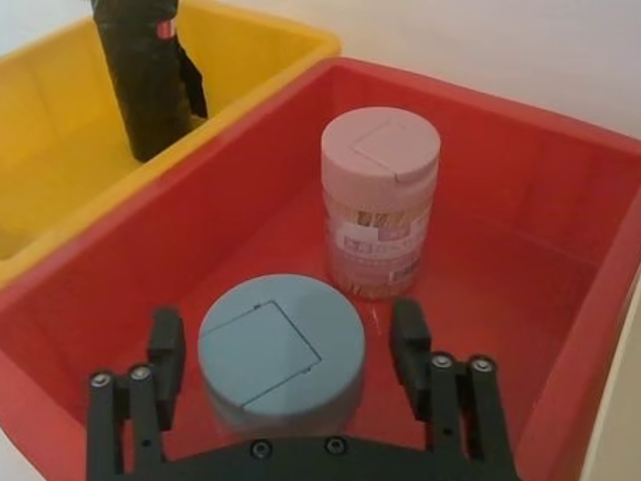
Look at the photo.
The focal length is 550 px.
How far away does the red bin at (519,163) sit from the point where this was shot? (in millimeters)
266mm
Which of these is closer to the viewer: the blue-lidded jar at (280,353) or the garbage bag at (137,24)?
the blue-lidded jar
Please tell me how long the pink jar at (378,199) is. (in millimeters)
89mm
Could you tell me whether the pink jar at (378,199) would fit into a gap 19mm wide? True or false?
false
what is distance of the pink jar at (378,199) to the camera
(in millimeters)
222mm
